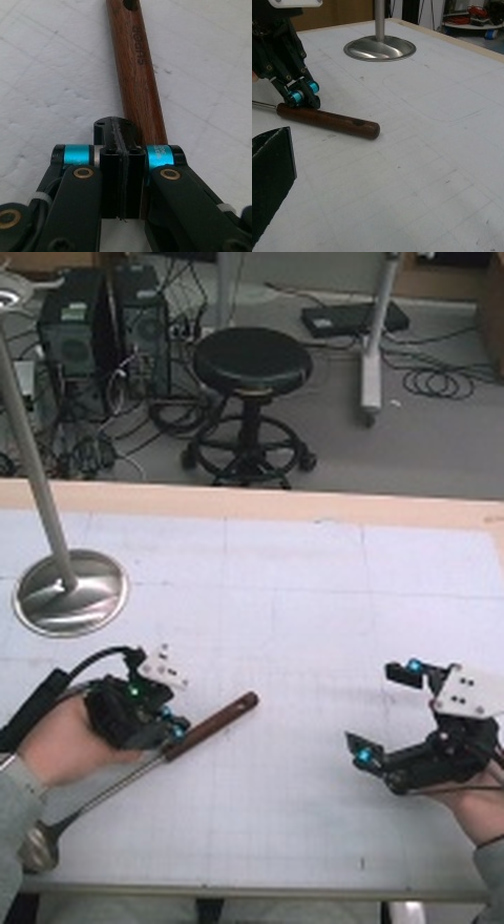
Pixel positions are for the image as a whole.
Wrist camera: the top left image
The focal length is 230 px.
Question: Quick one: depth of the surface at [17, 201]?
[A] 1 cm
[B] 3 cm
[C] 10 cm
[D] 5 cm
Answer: [C] 10 cm

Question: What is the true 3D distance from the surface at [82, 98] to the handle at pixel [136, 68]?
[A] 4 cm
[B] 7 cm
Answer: [A] 4 cm

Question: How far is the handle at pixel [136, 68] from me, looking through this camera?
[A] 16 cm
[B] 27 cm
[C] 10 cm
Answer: [C] 10 cm

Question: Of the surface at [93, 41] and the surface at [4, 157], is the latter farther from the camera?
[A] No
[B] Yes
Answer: [A] No

